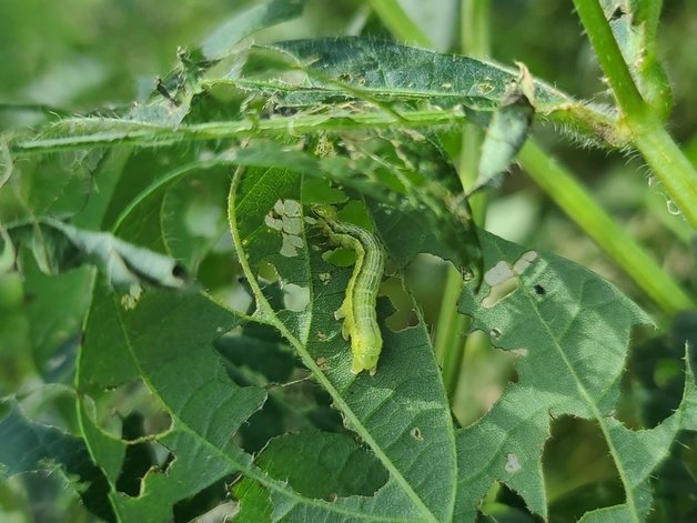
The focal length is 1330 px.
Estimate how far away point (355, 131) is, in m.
0.200
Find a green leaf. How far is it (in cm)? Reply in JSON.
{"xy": [103, 255], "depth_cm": 19.4}
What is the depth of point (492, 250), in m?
0.214
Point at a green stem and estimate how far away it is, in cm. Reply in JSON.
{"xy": [232, 131], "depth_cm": 20.4}
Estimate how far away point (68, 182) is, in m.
0.266
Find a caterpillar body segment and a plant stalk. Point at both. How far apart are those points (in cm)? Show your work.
Caterpillar body segment: at (357, 288), depth ≈ 21.4 cm
Plant stalk: at (603, 229), depth ≈ 27.1 cm
Offset across the image ≈ 5.1 cm
Depth offset = 27.1 - 21.4 = 5.7 cm
Distance = √(offset across the image² + depth offset²) = √(5.1² + 5.7²) = 7.6 cm
